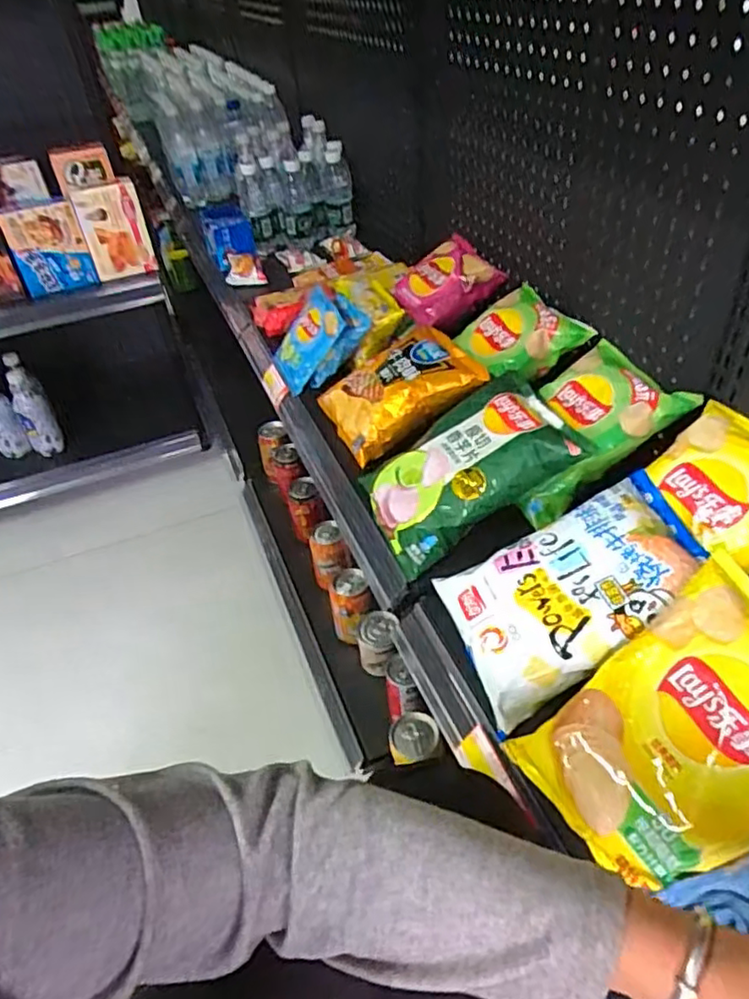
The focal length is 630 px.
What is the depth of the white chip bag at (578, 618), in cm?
56.8
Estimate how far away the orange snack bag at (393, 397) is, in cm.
83.2
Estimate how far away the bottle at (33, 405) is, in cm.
137.0
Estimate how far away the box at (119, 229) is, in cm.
117.5
